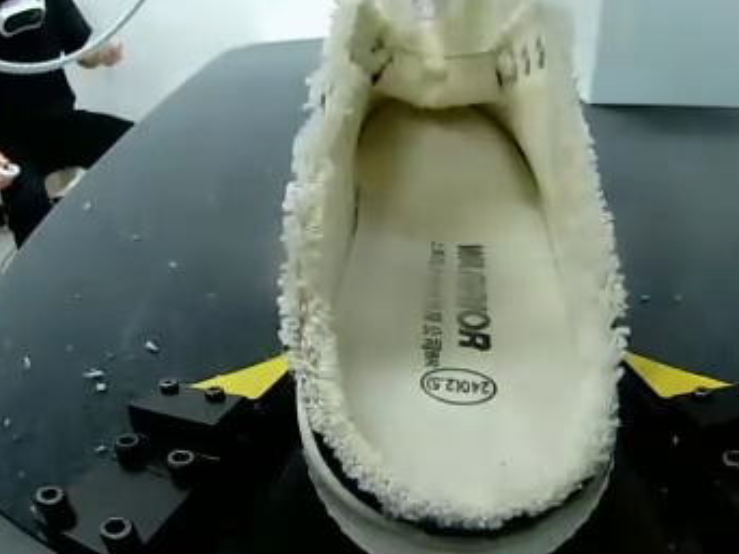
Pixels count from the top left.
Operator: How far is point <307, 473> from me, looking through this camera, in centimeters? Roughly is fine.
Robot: 11 centimeters
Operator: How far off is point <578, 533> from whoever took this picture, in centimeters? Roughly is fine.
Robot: 9 centimeters
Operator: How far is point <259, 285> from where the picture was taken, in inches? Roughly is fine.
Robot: 7 inches
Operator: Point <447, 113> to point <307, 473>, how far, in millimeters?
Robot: 124 millimeters
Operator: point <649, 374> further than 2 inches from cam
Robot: yes
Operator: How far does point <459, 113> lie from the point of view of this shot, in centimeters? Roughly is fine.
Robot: 15 centimeters
